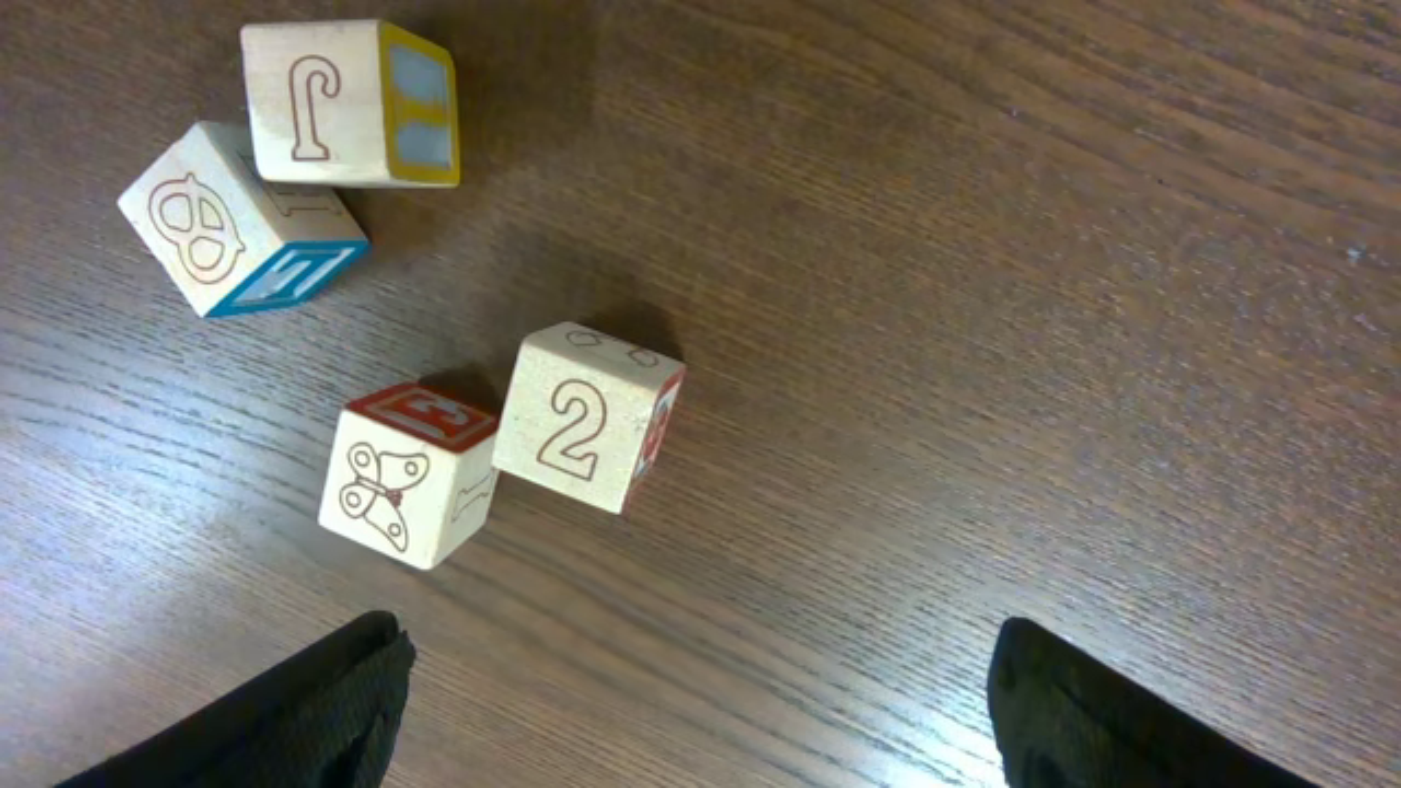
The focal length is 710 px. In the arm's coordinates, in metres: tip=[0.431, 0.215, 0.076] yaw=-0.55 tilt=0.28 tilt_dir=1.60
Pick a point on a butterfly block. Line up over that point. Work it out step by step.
Butterfly block: at (410, 476)
Going straight down, the gripper lands at: (748, 470)
Offset right in the image: about -0.071 m
Offset up in the image: about 0.003 m
Image right, in the arm's axes = (cos(yaw), sin(yaw)) = (cos(-0.55), sin(-0.55)) = (0.853, -0.523)
Image up, in the arm's axes = (-sin(yaw), cos(yaw)) = (0.523, 0.853)
Move = offset right * image right + offset up * image up = -0.071 * (0.853, -0.523) + 0.003 * (0.523, 0.853) = (-0.059, 0.040) m
Target = tip + move = (0.431, 0.215) + (-0.059, 0.040) = (0.372, 0.255) m
Distance to move = sqrt((-0.059)^2 + 0.040^2) = 0.071 m
Lined up to begin with (within 0.02 m)? 0.071 >= 0.02, so no
